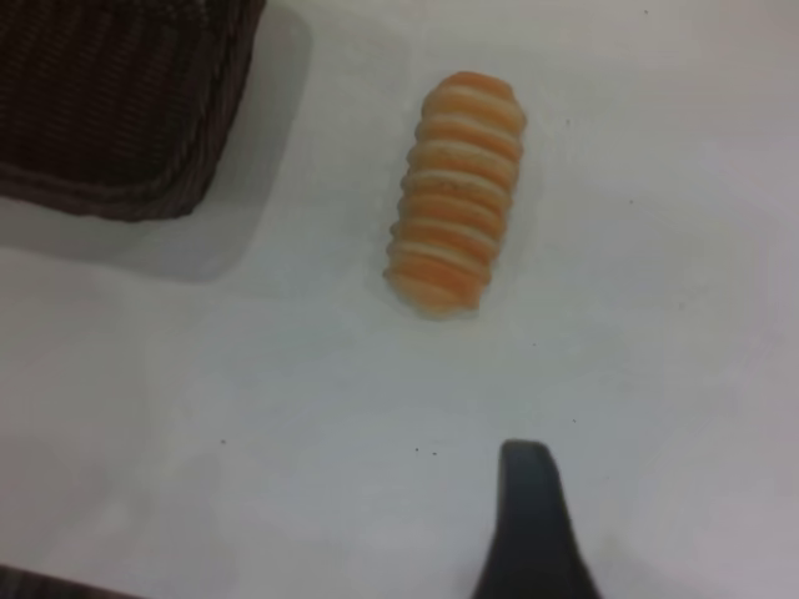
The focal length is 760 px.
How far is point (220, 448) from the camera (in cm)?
41.9
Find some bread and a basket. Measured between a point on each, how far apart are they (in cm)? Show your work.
Bread: at (458, 184), depth ≈ 42.0 cm
Basket: at (120, 90), depth ≈ 48.1 cm
Gap in the image plane ≈ 21.8 cm
Depth gap = 48.1 − 42.0 = 6.1 cm
Total distance = √(gap in the image plane² + depth gap²) = √(21.8² + 6.1²) = 22.6 cm
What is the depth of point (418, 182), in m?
0.428
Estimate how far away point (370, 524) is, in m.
0.404
